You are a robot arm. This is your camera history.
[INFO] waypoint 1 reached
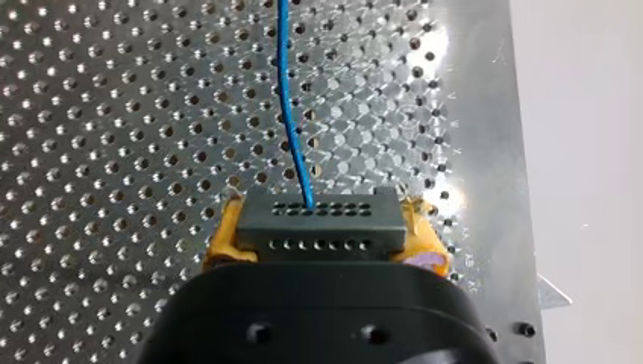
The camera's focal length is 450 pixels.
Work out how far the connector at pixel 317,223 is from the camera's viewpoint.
117mm
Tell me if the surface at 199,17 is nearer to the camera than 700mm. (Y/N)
Y
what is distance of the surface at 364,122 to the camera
327mm
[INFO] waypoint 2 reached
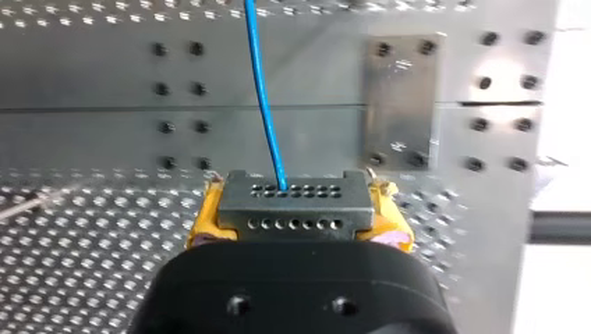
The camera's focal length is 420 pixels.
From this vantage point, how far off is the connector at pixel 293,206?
115mm
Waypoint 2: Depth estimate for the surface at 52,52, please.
343mm
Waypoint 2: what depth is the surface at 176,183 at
356mm
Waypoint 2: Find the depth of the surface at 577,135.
337mm
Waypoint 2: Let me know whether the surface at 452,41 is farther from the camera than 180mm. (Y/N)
Y
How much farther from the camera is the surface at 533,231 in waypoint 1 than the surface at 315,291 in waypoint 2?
284mm
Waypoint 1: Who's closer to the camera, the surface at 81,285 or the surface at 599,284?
the surface at 81,285
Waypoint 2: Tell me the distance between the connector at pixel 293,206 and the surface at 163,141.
259mm
